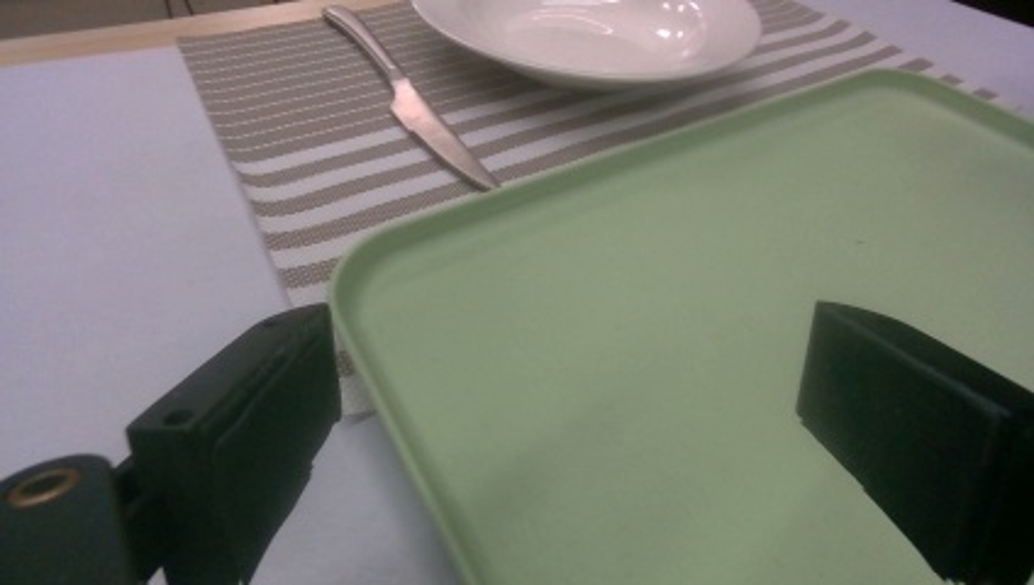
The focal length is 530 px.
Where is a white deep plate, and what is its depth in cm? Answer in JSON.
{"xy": [579, 42], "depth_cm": 34.8}
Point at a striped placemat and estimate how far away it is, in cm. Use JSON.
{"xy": [340, 174], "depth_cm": 24.3}
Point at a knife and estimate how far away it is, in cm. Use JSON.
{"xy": [410, 108], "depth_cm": 28.5}
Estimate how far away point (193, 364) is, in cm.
16.9
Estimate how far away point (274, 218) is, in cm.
21.8
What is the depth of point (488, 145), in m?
0.27
